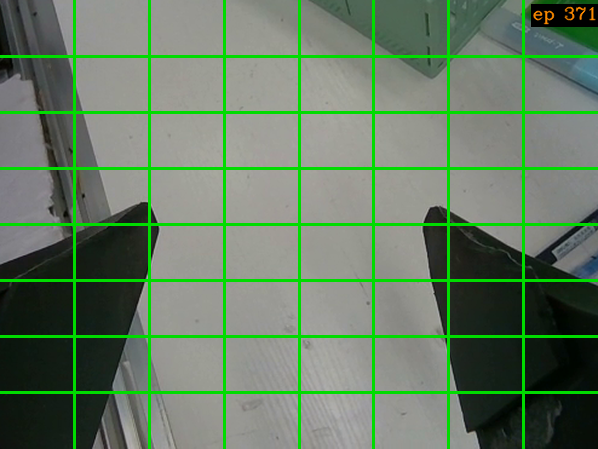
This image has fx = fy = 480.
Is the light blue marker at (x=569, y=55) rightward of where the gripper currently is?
yes
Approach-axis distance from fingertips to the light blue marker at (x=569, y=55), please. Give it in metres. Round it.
approximately 0.18 m
